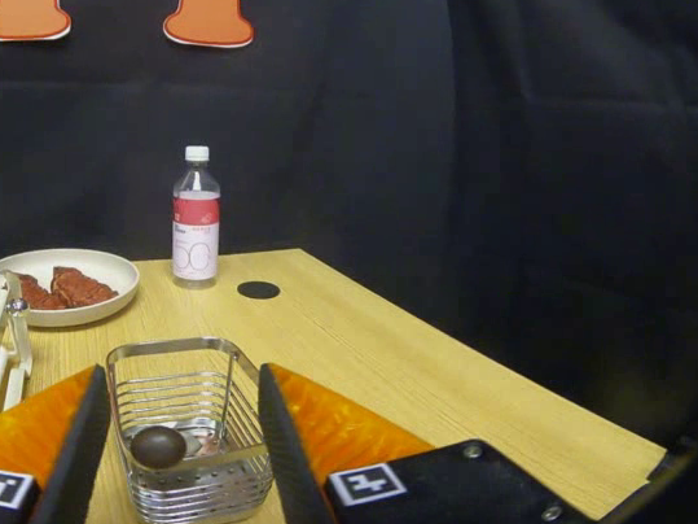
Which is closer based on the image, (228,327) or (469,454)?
(469,454)

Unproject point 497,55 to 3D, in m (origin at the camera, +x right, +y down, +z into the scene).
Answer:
(0.343, -0.431, 0.726)

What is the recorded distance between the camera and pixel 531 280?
80.2 centimetres

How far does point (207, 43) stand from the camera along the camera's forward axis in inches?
22.73

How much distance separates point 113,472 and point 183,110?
60.1 cm

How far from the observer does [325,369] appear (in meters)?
0.367

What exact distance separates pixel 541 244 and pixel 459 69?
42.9 cm

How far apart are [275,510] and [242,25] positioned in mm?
743

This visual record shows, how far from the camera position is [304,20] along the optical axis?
65.3 cm

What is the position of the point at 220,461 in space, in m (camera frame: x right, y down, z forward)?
(-0.040, 0.090, 0.143)

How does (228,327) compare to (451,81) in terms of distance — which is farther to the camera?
(451,81)

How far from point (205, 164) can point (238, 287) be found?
18.5cm

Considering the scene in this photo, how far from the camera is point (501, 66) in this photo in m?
0.729

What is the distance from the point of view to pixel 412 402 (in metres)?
0.327

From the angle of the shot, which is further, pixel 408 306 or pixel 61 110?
pixel 408 306

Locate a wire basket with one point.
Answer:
(188, 429)

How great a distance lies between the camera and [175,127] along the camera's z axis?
600 mm

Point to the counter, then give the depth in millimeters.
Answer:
(440, 378), 366 millimeters

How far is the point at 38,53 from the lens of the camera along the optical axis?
1.422 ft
